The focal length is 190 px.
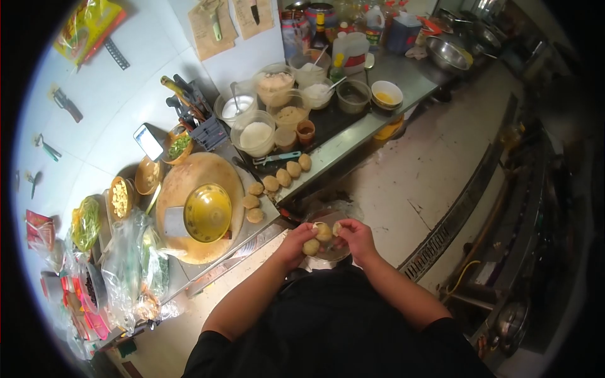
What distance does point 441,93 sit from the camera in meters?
1.247

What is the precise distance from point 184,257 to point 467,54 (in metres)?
2.259

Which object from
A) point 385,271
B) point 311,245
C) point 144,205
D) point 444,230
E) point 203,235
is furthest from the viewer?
point 444,230

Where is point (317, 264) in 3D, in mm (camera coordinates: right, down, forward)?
(38, 566, 1345)

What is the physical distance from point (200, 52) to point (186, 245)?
690mm

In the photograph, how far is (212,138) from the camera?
684mm

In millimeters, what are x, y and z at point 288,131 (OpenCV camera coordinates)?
(-81, -188, 625)

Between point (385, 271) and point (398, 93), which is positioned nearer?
point (385, 271)

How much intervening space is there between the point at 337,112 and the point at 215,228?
63.4 centimetres

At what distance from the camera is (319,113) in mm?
743

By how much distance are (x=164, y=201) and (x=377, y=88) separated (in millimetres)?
1031

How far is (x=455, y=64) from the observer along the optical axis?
31.63 inches

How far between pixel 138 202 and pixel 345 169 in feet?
3.760

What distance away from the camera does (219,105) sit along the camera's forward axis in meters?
0.659

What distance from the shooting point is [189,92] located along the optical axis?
20.87 inches

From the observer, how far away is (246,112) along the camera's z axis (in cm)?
66.2

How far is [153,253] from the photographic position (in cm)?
51.1

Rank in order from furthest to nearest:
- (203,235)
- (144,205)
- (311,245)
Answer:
(144,205) → (203,235) → (311,245)

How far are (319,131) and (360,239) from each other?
1.516ft

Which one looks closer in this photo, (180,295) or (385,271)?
(385,271)

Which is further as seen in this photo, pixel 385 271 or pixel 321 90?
pixel 321 90

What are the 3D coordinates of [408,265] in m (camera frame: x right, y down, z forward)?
(0.771, 0.626, 1.340)

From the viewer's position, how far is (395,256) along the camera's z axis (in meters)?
1.360
